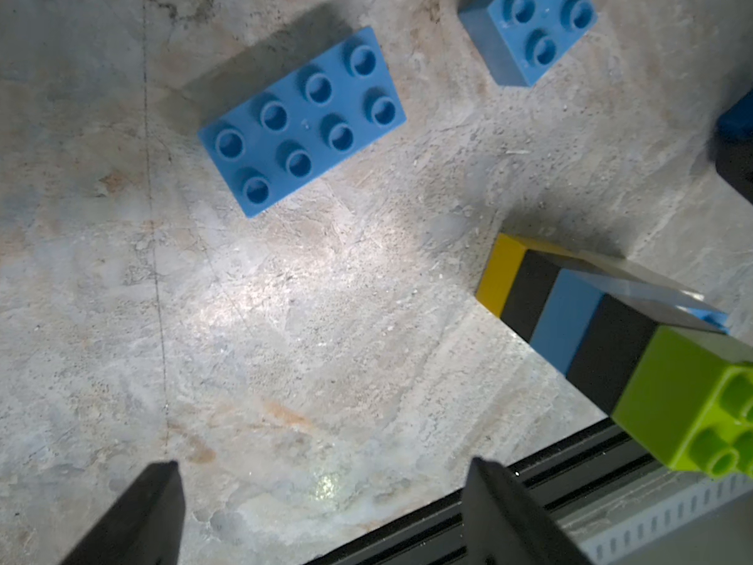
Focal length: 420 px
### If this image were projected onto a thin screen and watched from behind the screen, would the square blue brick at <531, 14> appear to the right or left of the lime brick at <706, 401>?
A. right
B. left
A. right

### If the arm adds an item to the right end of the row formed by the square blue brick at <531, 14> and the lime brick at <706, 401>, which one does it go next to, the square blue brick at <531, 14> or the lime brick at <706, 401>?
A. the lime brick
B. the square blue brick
A. the lime brick

